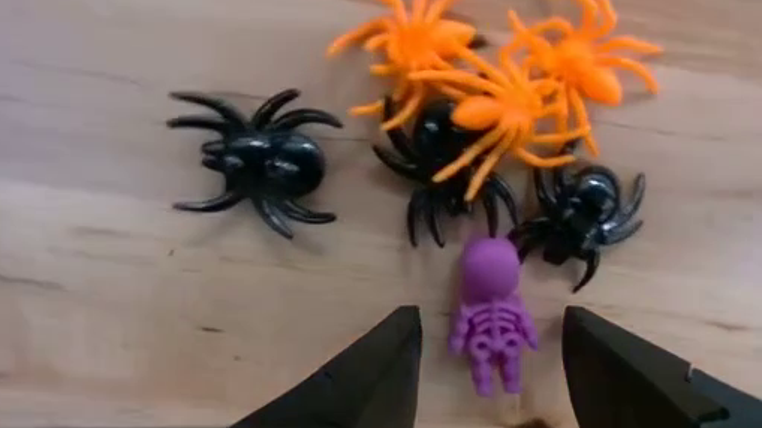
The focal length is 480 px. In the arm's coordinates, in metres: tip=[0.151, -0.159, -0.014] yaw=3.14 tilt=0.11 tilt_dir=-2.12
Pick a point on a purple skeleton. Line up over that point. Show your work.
Purple skeleton: at (490, 326)
Where the gripper would land: (497, 324)
Offset right in the image ≈ -0.003 m
Offset up in the image ≈ 0.004 m
Image right, in the arm's axes = (cos(yaw), sin(yaw)) = (cos(3.14), sin(3.14)) = (-1.000, 0.002)
Image up, in the arm's axes = (-sin(yaw), cos(yaw)) = (-0.002, -1.000)
Move = offset right × image right + offset up × image up = -0.003 × (-1.000, 0.002) + 0.004 × (-0.002, -1.000) = (0.003, -0.004) m
Target = tip + move = (0.151, -0.159) + (0.003, -0.004) = (0.154, -0.163) m
Distance to move = √(0.003² + (-0.004)²) = 0.005 m
Already lined up (within 0.02 m)? 0.005 < 0.02, so yes
